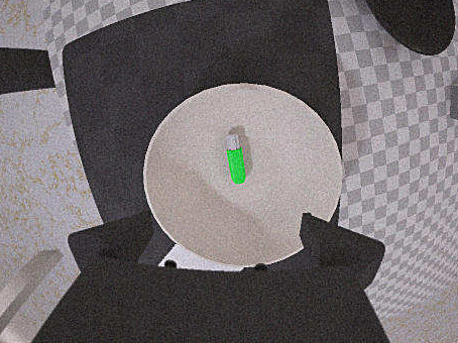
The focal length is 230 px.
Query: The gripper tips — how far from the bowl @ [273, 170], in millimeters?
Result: 134
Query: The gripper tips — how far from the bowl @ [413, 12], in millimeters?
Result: 324
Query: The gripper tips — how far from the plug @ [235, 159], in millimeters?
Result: 112
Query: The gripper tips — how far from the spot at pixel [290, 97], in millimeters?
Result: 113
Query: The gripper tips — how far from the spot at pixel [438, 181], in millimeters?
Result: 342
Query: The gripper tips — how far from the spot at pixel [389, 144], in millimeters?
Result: 236
